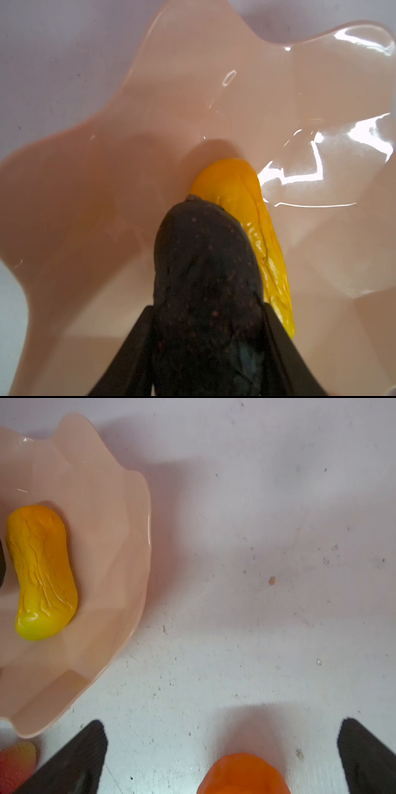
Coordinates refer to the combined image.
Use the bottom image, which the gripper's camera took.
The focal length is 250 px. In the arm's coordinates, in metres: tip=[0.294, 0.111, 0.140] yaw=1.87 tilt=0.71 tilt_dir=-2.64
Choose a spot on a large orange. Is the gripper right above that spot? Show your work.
Large orange: pixel (242, 786)
Going straight down, the gripper lands at: (241, 687)
Gap right in the image ≈ 0.004 m
Gap up in the image ≈ -0.049 m
Image right, in the arm's axes = (cos(yaw), sin(yaw)) = (cos(1.87), sin(1.87)) = (-0.295, 0.956)
Image up, in the arm's axes = (-sin(yaw), cos(yaw)) = (-0.956, -0.295)
Move = gap right * image right + gap up * image up = 0.004 * (-0.295, 0.956) + (-0.049) * (-0.956, -0.295) = (0.046, 0.018) m
Target = tip + move = (0.294, 0.111) + (0.046, 0.018) = (0.340, 0.129) m
Length of the move = sqrt(0.046^2 + 0.018^2) = 0.049 m
Lined up (within 0.02 m)? 0.049 >= 0.02, so no
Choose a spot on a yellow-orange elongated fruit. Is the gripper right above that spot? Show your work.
Yellow-orange elongated fruit: pixel (42, 574)
Going straight down, the gripper lands at: (241, 687)
Gap right in the image ≈ -0.166 m
Gap up in the image ≈ 0.090 m
Image right, in the arm's axes = (cos(yaw), sin(yaw)) = (cos(1.87), sin(1.87)) = (-0.295, 0.956)
Image up, in the arm's axes = (-sin(yaw), cos(yaw)) = (-0.956, -0.295)
Move = gap right * image right + gap up * image up = -0.166 * (-0.295, 0.956) + 0.090 * (-0.956, -0.295) = (-0.037, -0.185) m
Target = tip + move = (0.294, 0.111) + (-0.037, -0.185) = (0.257, -0.074) m
Length of the move = sqrt((-0.037)^2 + (-0.185)^2) = 0.189 m
Lined up (within 0.02 m)? 0.189 >= 0.02, so no
